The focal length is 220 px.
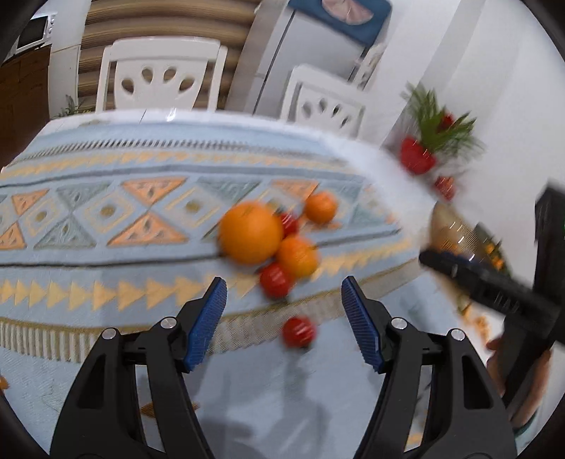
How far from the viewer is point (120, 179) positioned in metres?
0.211

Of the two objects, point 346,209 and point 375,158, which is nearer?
point 346,209

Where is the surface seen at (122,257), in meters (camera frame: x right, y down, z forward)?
(-0.148, 0.029, 0.162)

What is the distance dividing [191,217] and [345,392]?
23.6 cm

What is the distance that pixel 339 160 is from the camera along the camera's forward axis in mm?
467

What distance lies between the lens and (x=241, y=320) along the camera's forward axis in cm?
17.2

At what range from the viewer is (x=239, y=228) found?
0.182 m

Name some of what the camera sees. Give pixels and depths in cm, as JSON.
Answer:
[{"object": "mandarin", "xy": [298, 256], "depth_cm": 20.4}, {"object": "patterned cloth", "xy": [106, 254], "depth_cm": 15.5}]

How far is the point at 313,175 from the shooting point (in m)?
0.358

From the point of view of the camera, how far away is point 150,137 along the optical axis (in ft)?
0.953

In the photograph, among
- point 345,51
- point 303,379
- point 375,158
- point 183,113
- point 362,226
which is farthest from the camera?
point 345,51

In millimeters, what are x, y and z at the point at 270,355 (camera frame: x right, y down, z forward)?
(-10, 108, 159)

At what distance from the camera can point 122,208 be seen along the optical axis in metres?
0.191

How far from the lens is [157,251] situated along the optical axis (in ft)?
0.596

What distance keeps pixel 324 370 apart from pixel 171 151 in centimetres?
32.8

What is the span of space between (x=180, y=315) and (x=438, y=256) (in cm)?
18.0

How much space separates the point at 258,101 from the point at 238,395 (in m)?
1.200

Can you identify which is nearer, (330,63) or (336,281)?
(336,281)
